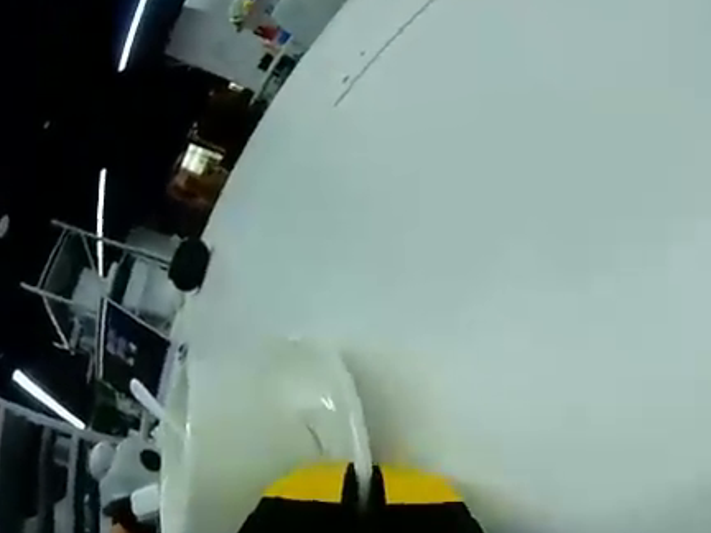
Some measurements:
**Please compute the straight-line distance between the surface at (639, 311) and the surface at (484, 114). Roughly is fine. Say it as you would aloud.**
Eleven centimetres

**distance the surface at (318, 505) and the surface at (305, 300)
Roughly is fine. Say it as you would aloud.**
Sixteen centimetres

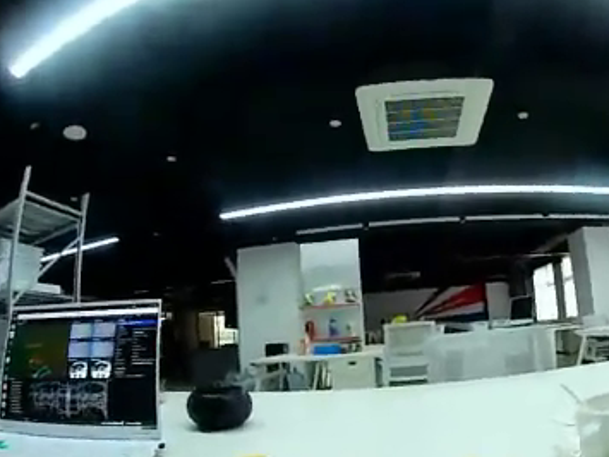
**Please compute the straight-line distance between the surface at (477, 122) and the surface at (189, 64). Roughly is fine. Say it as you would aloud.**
Two hundred twelve centimetres

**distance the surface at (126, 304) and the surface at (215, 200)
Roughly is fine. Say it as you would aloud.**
Three hundred sixty-five centimetres

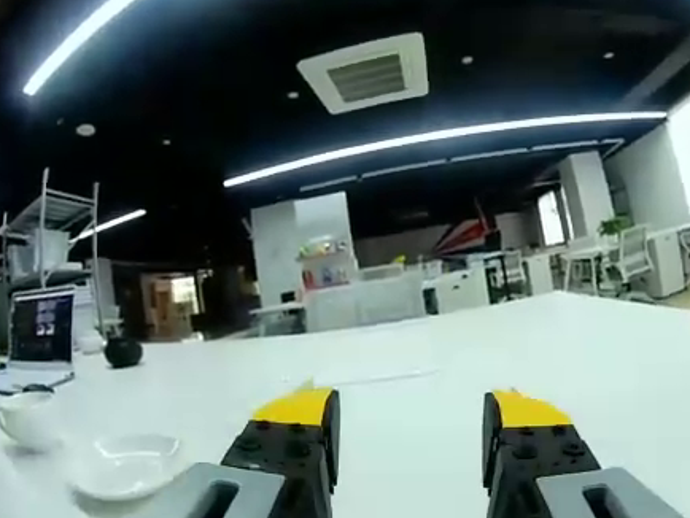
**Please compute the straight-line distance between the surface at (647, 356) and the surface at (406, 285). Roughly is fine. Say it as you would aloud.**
Ninety-five centimetres

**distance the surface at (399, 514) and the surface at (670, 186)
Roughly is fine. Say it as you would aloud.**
Five hundred ninety centimetres

